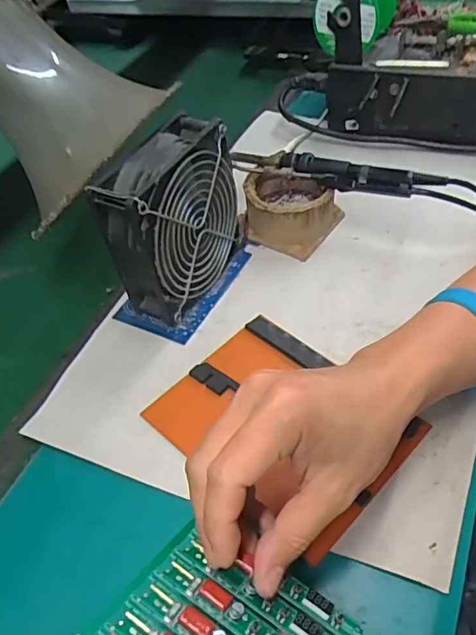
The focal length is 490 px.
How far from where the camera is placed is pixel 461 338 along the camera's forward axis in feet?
0.95

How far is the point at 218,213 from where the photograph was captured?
432 millimetres

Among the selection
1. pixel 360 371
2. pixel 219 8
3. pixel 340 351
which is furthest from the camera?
pixel 219 8

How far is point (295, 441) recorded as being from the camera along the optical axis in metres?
0.22

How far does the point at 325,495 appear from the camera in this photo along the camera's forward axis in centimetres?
22.9

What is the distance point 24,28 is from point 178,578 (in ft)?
1.27

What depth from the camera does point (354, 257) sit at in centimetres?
46.8

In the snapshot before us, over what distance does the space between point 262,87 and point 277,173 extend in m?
0.33

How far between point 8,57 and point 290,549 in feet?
1.25

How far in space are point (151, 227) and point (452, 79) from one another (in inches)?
14.52

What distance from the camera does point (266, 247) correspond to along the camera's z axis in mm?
486

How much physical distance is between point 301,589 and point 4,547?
0.653 feet

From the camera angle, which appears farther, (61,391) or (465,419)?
(61,391)

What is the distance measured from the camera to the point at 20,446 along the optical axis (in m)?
0.36

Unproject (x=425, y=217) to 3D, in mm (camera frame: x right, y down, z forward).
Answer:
(185, -97, 485)

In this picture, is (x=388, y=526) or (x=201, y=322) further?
(x=201, y=322)

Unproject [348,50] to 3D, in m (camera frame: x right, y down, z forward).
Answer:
(0.119, -0.275, 0.554)

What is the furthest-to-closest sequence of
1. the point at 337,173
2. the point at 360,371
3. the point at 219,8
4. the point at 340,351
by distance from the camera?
1. the point at 219,8
2. the point at 337,173
3. the point at 340,351
4. the point at 360,371

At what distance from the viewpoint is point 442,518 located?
28.8cm

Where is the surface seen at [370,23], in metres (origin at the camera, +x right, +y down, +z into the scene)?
(0.137, -0.291, 0.534)

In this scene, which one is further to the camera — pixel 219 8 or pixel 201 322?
pixel 219 8

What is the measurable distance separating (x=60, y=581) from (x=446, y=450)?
0.27 m

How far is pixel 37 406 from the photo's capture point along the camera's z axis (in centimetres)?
38.9
